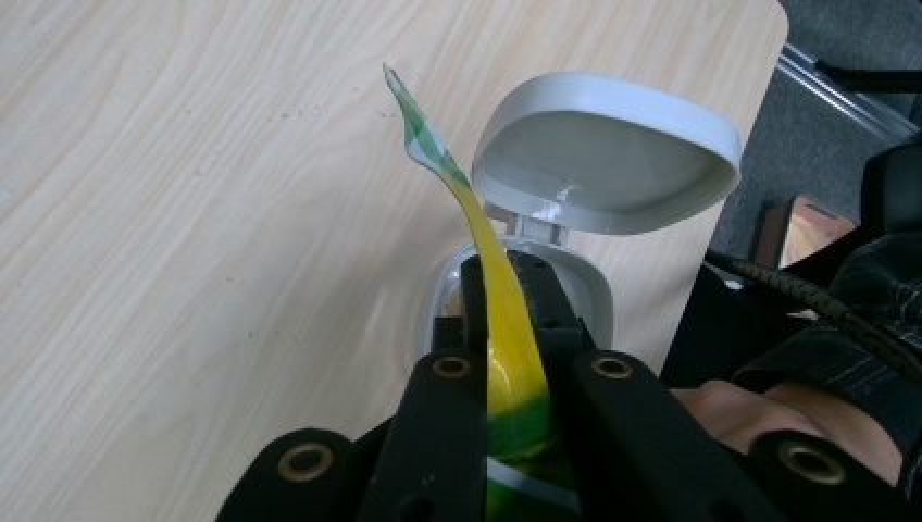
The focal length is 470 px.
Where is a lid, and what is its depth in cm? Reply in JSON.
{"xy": [605, 157], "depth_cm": 14.8}
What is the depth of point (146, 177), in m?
0.26
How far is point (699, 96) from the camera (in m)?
0.34
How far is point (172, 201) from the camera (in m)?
0.26
